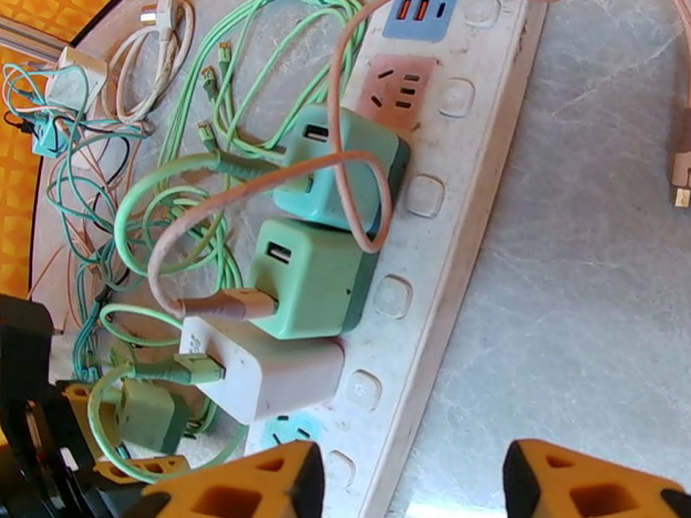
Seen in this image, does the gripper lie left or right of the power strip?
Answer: Left.
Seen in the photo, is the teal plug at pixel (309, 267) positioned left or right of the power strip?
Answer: Left.
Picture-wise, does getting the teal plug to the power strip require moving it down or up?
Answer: Up.
